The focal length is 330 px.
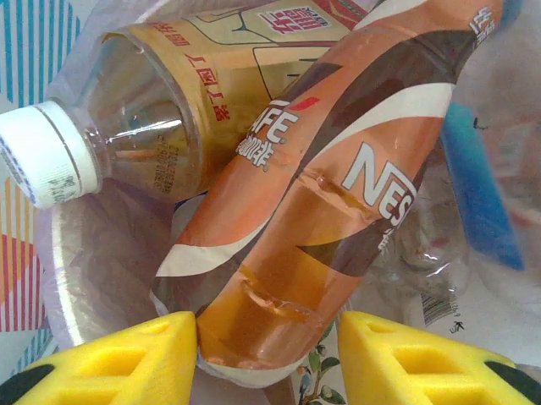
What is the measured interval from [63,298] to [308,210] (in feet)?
0.277

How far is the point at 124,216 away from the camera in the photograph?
139 millimetres

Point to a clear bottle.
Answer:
(160, 102)

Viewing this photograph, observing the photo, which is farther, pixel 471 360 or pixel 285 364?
pixel 285 364

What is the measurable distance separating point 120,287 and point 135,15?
11.2cm

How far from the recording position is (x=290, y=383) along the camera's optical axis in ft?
0.573

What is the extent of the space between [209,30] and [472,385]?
0.121 m

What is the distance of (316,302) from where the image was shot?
8.4 centimetres

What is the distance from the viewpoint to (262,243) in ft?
0.269

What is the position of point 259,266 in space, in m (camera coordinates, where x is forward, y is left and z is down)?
(0.082, 0.003, 0.016)

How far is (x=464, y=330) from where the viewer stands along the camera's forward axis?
127 mm

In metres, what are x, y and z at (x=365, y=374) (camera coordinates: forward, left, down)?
(0.071, -0.020, 0.037)

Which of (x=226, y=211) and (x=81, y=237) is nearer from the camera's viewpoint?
(x=226, y=211)

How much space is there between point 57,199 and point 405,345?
10.0 cm

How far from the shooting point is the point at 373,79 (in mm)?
84

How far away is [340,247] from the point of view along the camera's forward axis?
0.269 feet

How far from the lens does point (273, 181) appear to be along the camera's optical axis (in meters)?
0.083

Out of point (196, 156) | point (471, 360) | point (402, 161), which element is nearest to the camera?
point (471, 360)
